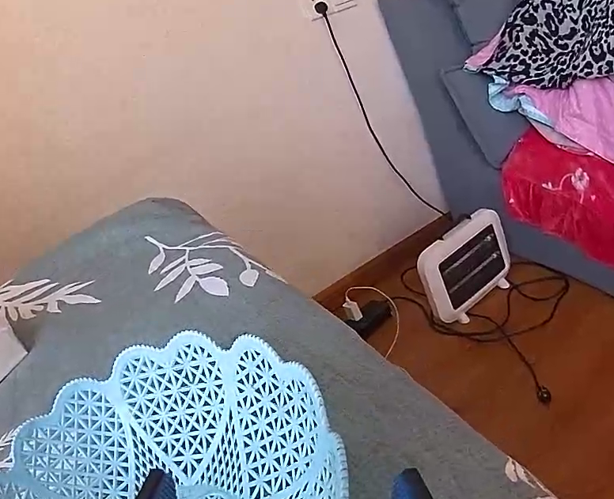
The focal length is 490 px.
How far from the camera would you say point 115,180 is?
Estimated at 120.2 cm.
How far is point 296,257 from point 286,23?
About 71.2 cm apart.
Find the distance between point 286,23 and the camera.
I'd estimate 130.3 cm.
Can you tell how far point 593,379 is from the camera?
It's roughly 98.6 cm from the lens.
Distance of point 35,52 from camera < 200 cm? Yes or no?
yes
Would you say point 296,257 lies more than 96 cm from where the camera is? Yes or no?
yes
